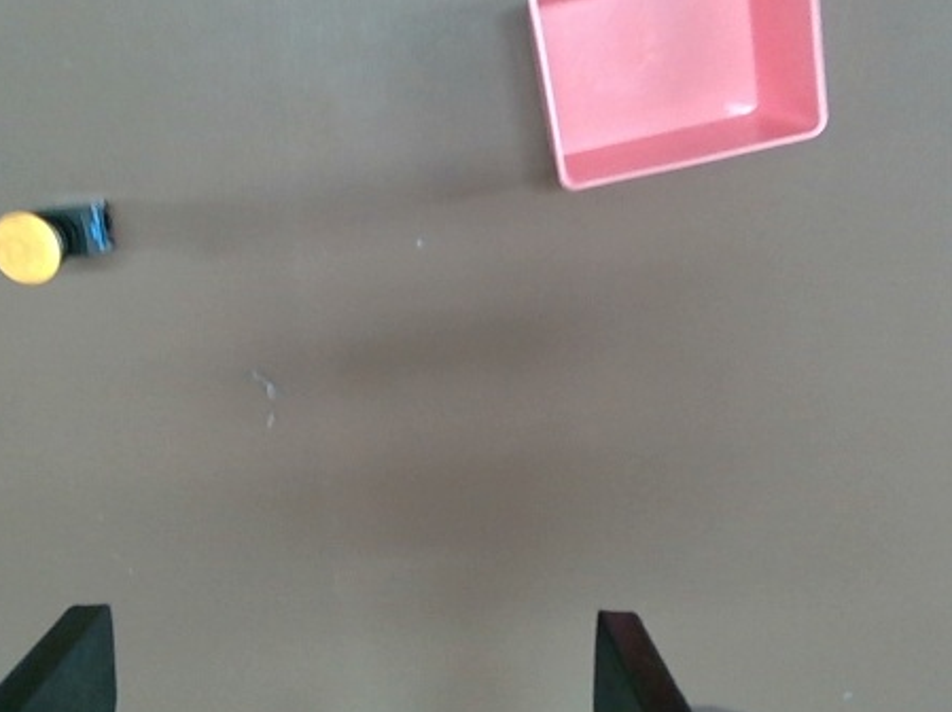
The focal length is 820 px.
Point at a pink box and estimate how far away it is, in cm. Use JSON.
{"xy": [681, 51], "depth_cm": 48.6}
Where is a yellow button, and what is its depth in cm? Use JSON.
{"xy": [37, 242], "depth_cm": 44.4}
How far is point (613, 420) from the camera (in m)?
0.567
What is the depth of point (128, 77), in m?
0.492
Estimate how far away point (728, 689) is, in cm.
64.4
